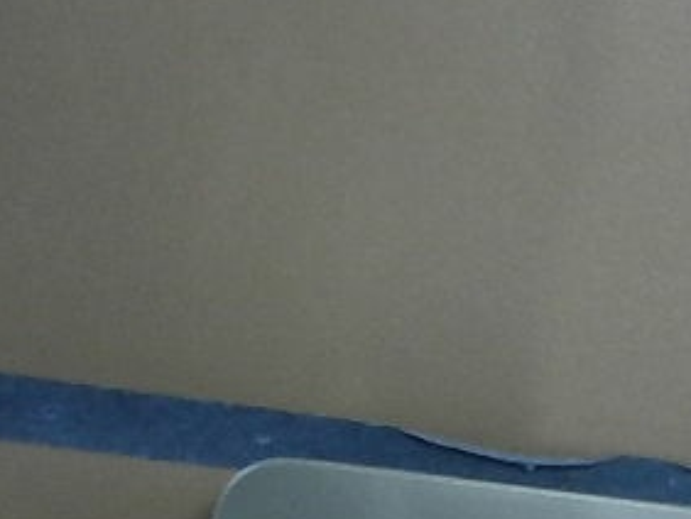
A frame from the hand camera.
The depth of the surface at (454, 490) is 6.7 inches.
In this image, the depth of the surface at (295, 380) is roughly 7.1 inches.
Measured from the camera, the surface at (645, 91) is 7.4 inches away.
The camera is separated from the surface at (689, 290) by 7.2 inches.
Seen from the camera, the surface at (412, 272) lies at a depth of 7.2 inches.
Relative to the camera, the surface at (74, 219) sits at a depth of 7.1 inches.
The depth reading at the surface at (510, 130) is 7.3 inches.
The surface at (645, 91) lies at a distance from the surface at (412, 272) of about 2.0 inches.
